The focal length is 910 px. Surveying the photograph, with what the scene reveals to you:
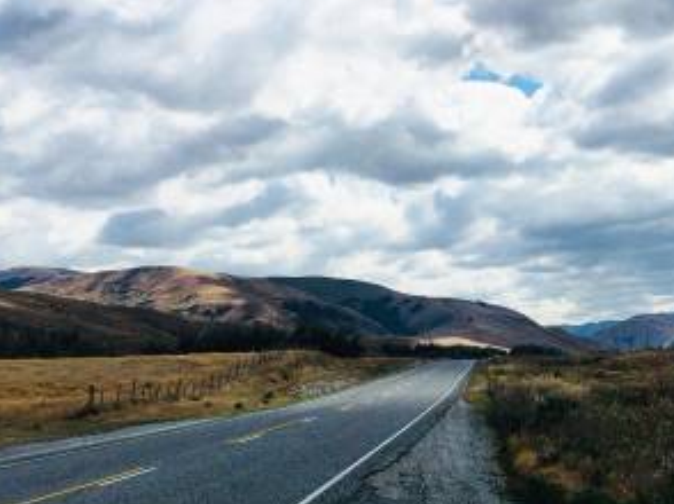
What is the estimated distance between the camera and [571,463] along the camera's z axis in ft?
53.0

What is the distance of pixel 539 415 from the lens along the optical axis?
25.1 m

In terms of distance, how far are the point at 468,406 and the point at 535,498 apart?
2342cm

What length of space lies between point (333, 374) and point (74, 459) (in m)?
56.3

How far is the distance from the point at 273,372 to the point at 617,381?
96.6ft

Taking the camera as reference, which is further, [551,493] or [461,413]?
[461,413]

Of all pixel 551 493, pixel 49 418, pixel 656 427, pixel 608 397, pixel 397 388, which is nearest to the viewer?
pixel 551 493

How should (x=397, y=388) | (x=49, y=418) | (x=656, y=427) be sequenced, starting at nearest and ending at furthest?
(x=656, y=427), (x=49, y=418), (x=397, y=388)

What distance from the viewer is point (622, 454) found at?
15.7 meters

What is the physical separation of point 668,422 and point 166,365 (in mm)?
63084

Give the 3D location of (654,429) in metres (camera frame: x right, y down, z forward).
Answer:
(6.96, 3.90, 19.02)

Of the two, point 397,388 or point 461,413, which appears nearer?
point 461,413

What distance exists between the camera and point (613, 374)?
194 ft

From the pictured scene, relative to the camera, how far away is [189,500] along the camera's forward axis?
13.9 m

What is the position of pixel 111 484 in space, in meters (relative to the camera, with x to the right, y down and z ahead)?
(-3.90, 4.07, 15.95)

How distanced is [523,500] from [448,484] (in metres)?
1.88

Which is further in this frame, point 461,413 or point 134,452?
point 461,413

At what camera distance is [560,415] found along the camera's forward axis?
2422 cm

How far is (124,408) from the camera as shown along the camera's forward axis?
4099 centimetres

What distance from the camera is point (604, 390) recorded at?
117 ft

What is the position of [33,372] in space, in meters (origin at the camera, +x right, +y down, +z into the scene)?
(-22.54, 9.22, 70.20)

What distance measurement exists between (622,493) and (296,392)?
41321 mm

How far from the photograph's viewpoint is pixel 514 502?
14.0m
